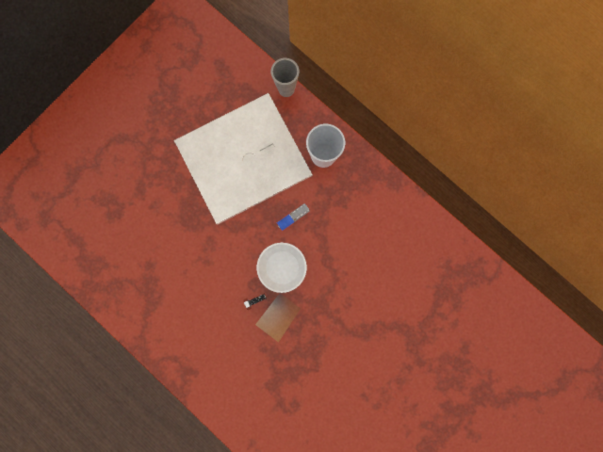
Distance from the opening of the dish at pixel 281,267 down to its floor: 0.026 meters
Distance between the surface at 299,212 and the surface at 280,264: 0.104 meters
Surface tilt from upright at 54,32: 0°
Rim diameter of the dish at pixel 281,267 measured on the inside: 0.085 meters
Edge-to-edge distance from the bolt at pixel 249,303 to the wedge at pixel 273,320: 0.013 meters
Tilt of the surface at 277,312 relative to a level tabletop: 55°
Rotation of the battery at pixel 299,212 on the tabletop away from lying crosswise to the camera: 35°
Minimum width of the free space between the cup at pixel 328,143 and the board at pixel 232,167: 0.013 meters
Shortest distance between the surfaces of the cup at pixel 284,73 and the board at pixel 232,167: 0.019 meters
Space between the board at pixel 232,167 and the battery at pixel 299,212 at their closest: 0.042 meters
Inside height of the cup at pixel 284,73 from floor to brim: 0.076 meters
